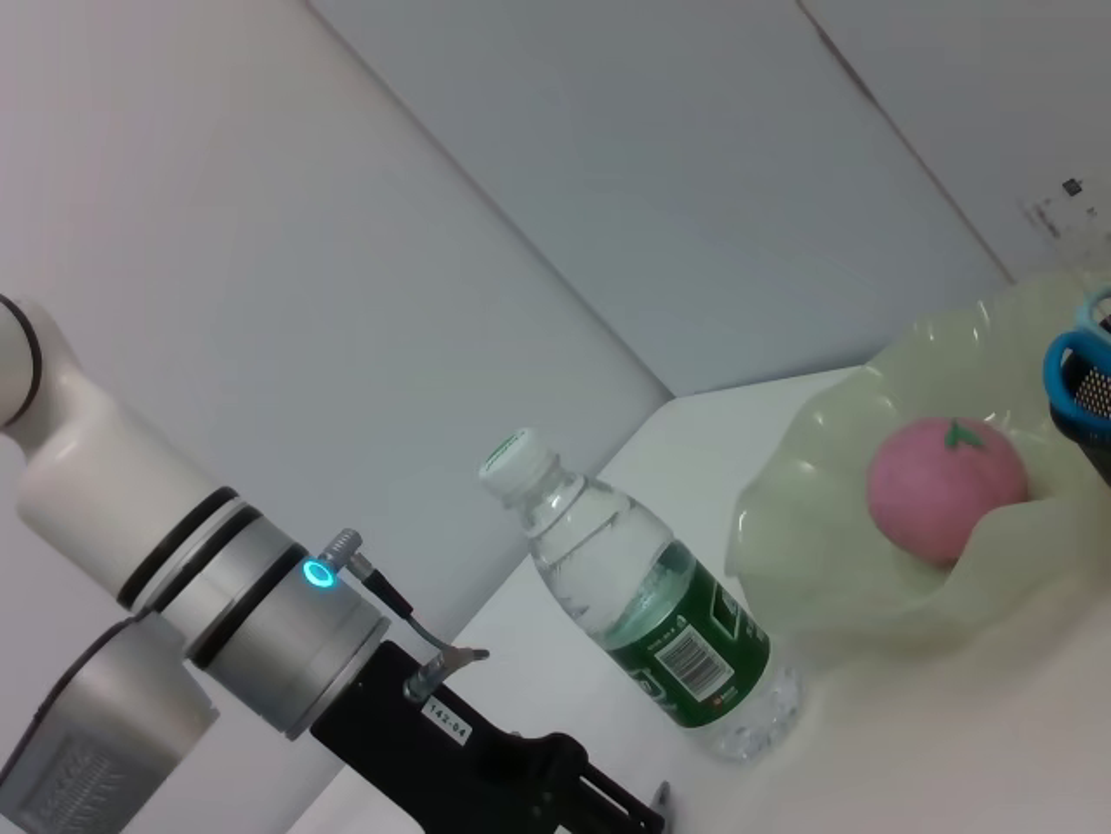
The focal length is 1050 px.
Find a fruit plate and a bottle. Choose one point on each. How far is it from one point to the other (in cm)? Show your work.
Fruit plate: pixel (816, 569), depth ≈ 51.3 cm
Bottle: pixel (627, 581), depth ≈ 45.0 cm
Gap across the image ≈ 9.6 cm
Depth gap = 51.3 - 45.0 = 6.3 cm
Total distance = √(gap across the image² + depth gap²) = √(9.6² + 6.3²) = 11.5 cm
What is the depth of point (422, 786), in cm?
40.1
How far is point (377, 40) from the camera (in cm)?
83.9
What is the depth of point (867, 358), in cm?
72.5
